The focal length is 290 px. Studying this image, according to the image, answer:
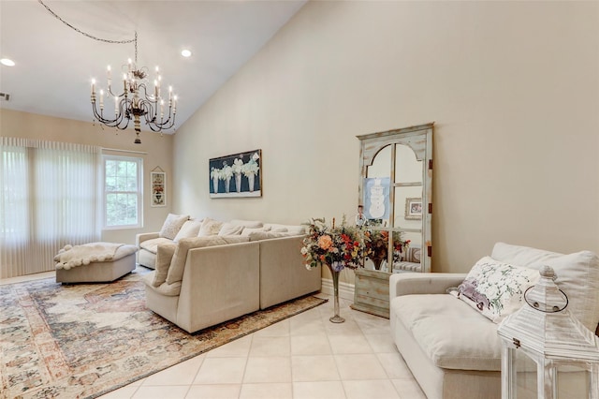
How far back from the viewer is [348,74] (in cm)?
353

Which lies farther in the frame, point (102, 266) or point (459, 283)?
point (102, 266)

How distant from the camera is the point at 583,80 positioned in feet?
7.00

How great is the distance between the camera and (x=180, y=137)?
637 centimetres

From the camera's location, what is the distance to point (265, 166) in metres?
4.54

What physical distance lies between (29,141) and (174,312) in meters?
4.30

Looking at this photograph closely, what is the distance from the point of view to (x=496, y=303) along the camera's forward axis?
5.67 feet

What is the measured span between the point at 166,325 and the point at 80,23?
11.7ft

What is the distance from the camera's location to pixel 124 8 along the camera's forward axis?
330 centimetres

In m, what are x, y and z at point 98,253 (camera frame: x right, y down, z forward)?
(-2.93, 0.78, 4.17)

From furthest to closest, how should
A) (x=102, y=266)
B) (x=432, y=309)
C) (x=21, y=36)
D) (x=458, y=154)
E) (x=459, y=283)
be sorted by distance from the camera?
(x=102, y=266) → (x=21, y=36) → (x=458, y=154) → (x=459, y=283) → (x=432, y=309)

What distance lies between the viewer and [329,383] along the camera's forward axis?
6.21 ft

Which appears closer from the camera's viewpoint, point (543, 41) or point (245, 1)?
point (543, 41)

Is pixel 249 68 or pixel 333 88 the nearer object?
pixel 333 88

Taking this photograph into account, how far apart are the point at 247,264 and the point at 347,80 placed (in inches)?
98.4

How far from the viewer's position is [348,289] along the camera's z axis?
355 cm

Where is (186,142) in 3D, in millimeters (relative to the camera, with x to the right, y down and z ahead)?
(-2440, -1225, 6191)

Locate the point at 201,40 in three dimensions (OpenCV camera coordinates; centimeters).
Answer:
(-138, -224, 403)

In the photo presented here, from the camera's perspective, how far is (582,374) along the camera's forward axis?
0.95m

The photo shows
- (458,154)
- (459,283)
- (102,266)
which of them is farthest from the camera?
(102,266)

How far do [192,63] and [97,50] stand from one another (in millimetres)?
1221

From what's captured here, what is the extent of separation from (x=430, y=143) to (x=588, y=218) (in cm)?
131

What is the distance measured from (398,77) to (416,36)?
420 millimetres
